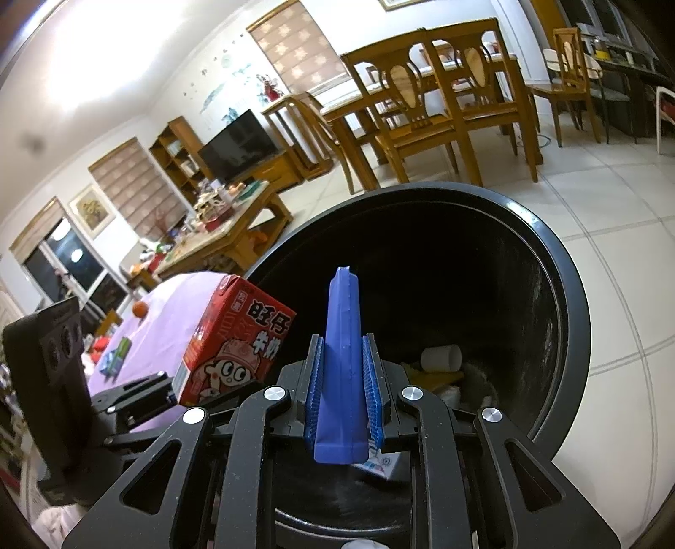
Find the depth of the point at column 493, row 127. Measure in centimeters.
192.2
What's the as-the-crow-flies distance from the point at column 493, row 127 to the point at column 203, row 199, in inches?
117.9
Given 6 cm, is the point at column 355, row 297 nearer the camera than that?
No
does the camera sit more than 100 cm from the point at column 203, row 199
Yes
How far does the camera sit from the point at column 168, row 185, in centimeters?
366.2
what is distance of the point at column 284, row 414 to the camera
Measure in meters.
0.082
